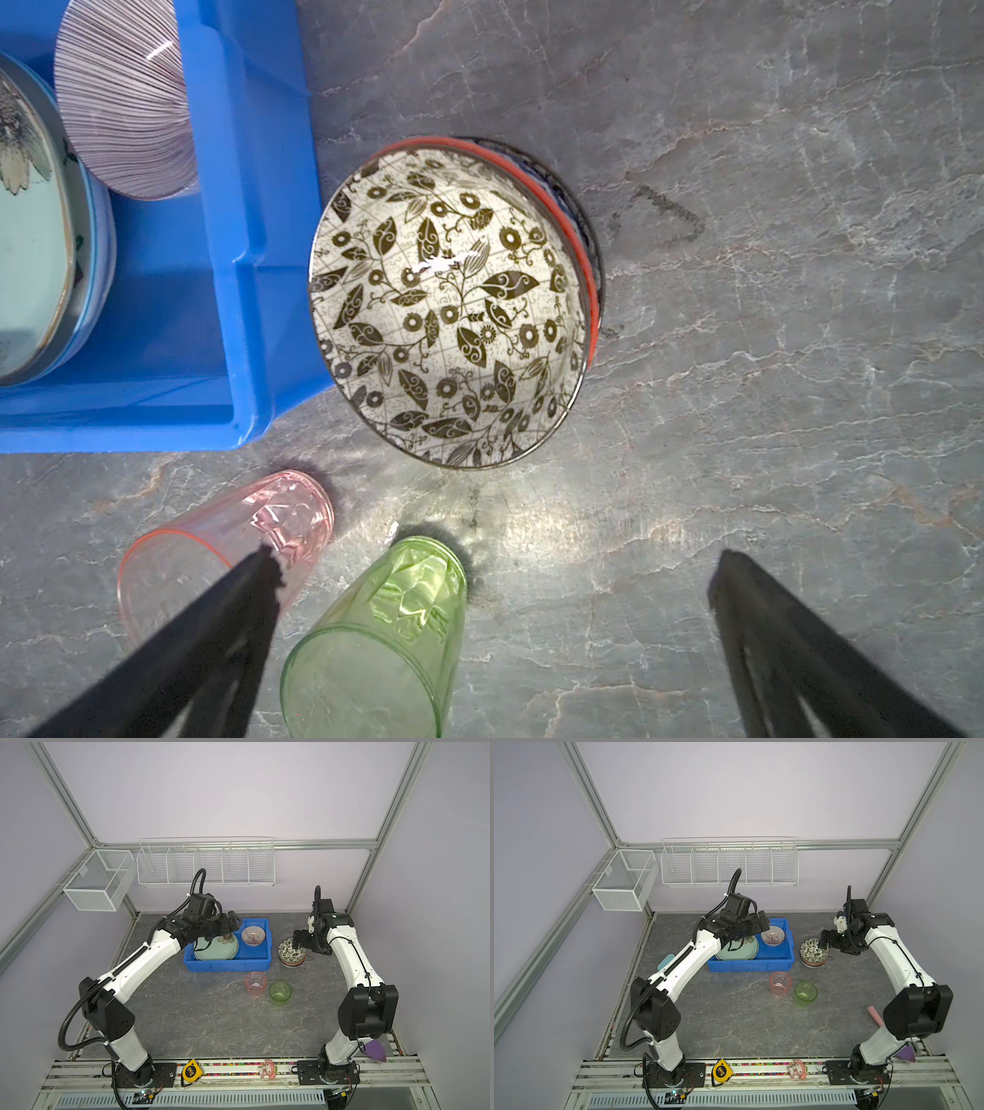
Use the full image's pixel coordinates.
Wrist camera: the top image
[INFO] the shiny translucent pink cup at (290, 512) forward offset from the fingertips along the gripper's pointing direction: 13.5 cm.
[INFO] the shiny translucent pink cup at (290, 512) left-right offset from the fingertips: Left: 12.1 cm.
